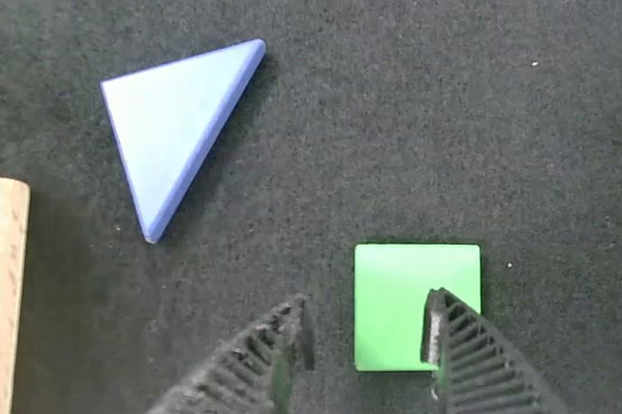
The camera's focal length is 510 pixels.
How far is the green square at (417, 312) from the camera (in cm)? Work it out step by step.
Real size ≈ 3.6 cm
Opposite edges: (417, 244), (417, 370)
Size in pixels = 370 − 244 = 126 px
Distance = focal length × real size / size in pixels = 510 × 3.6 / 126 = 14.6 cm
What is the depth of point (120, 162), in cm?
15.4
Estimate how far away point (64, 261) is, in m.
0.15
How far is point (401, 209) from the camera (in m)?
0.15
